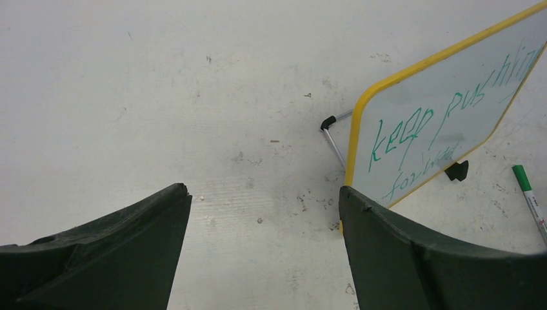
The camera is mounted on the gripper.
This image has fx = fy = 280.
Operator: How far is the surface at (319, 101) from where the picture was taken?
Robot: The camera is 42.1 centimeters from the surface at (319, 101).
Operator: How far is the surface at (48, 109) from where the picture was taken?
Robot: The camera is 35.3 centimeters from the surface at (48, 109).
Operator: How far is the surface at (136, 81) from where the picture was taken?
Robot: The camera is 38.3 centimeters from the surface at (136, 81).
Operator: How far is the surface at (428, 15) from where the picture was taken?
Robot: The camera is 51.5 centimeters from the surface at (428, 15).
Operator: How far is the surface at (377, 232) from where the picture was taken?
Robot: The camera is 9.2 centimeters from the surface at (377, 232).
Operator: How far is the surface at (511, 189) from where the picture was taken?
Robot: The camera is 43.4 centimeters from the surface at (511, 189).
